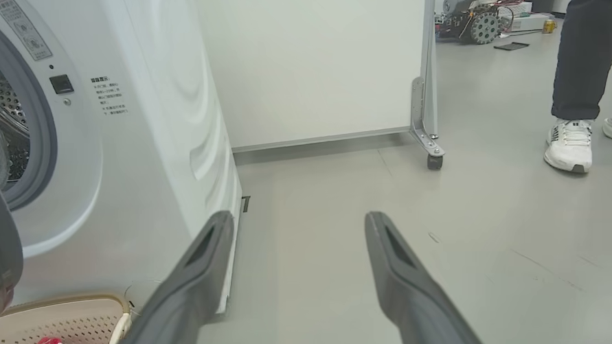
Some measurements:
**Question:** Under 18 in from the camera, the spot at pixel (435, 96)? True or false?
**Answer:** False.

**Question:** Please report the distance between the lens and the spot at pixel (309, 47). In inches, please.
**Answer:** Estimated at 38.9 in.

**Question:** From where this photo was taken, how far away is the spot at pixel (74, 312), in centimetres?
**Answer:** The camera is 52.7 cm from the spot at pixel (74, 312).

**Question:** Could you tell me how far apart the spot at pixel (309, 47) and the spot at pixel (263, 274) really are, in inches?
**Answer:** About 25.6 in apart.

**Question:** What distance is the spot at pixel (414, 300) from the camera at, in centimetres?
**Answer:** Around 7.5 cm.

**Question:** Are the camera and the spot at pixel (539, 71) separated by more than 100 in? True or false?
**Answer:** False.

